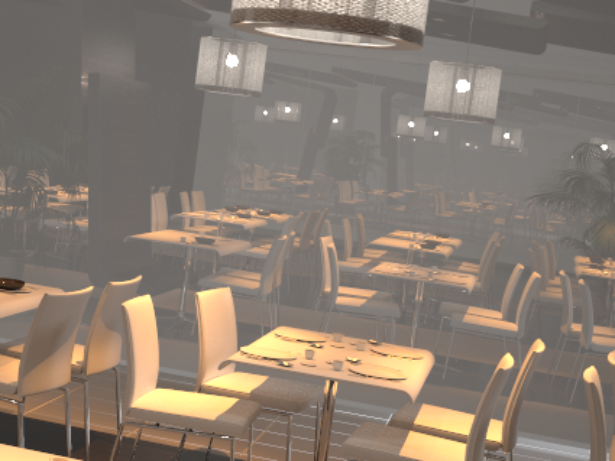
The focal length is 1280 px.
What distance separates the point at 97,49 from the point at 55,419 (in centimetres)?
262

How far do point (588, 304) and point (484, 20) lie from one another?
1.79m

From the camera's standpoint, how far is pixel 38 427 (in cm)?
657

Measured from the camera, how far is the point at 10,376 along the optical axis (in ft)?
18.1

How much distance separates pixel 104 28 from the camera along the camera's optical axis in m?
8.21

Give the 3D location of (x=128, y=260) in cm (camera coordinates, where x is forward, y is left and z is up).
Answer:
(825, 116, -20)

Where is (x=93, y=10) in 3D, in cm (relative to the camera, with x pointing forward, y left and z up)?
(821, 139, 144)

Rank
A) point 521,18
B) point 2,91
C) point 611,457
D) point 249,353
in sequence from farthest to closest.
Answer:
1. point 2,91
2. point 521,18
3. point 611,457
4. point 249,353

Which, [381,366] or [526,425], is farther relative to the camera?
[526,425]

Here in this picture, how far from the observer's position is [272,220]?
8.07 meters

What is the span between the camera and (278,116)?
8036 mm

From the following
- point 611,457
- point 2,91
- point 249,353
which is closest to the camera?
point 249,353

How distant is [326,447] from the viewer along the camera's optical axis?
575 centimetres

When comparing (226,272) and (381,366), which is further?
(226,272)

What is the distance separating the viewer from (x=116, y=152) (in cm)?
823

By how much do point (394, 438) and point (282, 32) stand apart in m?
1.89

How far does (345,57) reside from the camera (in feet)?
26.1

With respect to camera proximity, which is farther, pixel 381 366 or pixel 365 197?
pixel 365 197

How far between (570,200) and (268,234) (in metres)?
1.83

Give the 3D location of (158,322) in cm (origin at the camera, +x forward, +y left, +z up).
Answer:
(823, 96, -60)

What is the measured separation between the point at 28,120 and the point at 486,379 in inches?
132

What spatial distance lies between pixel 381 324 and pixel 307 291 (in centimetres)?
50
